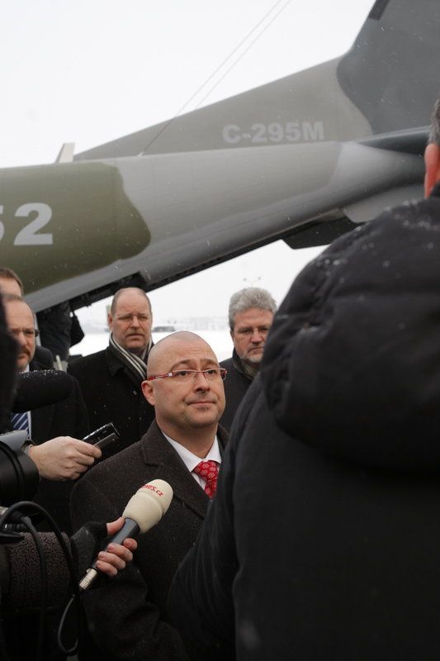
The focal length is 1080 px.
### how far is it the spot at (136, 424) to the microphone @ (137, 518)
Measure in feet. Round it.
4 ft.

### How far away from the viewer does the microphone windscreen @ (41, 389) sit, in feet? Round it.
6 ft.

### From the man in dark suit @ (119, 371), how far is the microphone windscreen @ (41, 389), in feet? Round it.
4 ft.

### Is the spot at (68, 470) more than 3 ft from where the picture was taken? (Y/N)
Y.

### In this picture, how far from the camera is the eyeglasses @ (193, 374), in feet? Round it.
7 ft.

